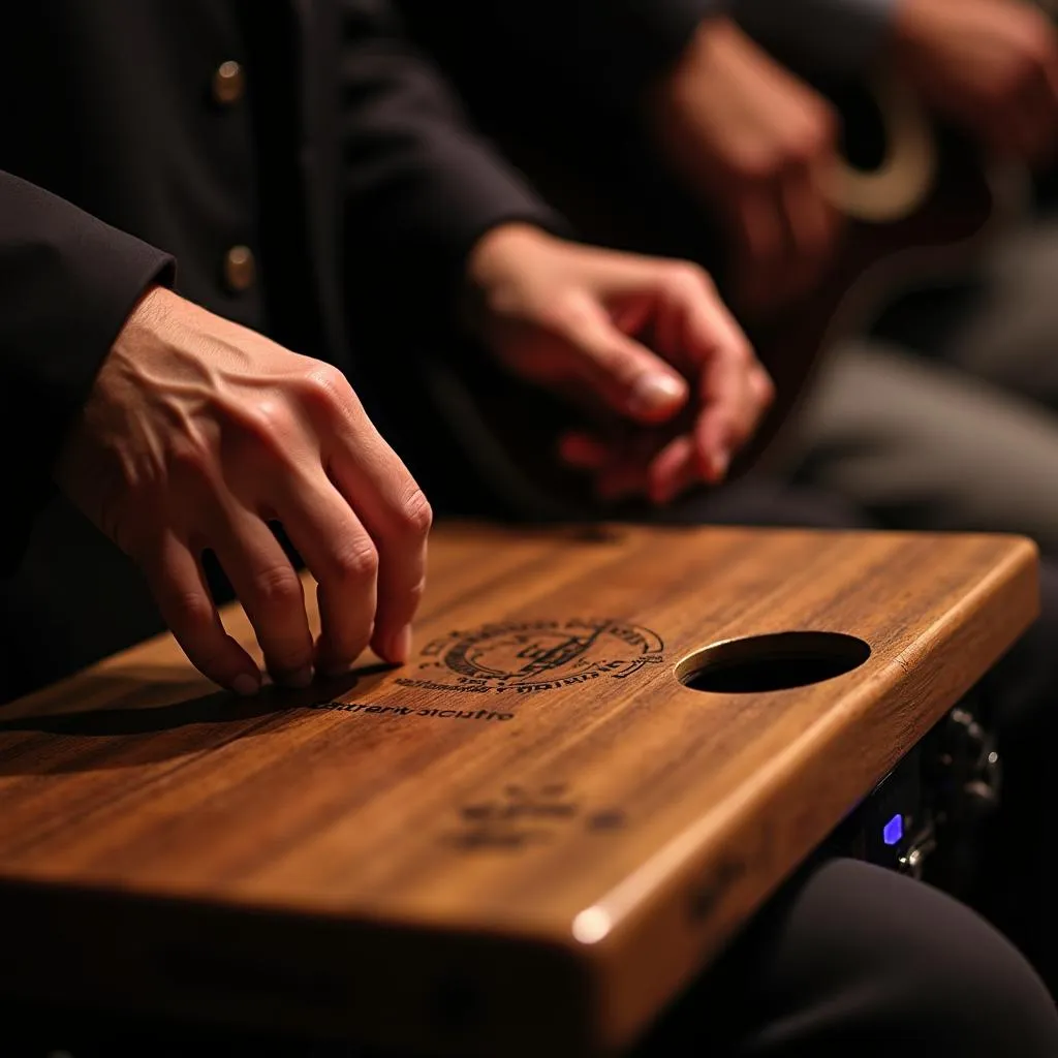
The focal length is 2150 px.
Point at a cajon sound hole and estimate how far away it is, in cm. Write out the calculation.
Location: (772, 661)
Edge pixels: (676, 674), (869, 649)
Size in the image = sqrt((869 - 676)^2 + (674 - 649)^2) = 195 px
True size ≈ 7.5 cm
Distance from the camera = focal length * true size / size in the image = 2150 * 7.5 / 195 = 82.7 cm
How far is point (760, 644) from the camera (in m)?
0.830
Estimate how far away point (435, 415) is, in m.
1.205
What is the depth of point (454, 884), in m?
0.636
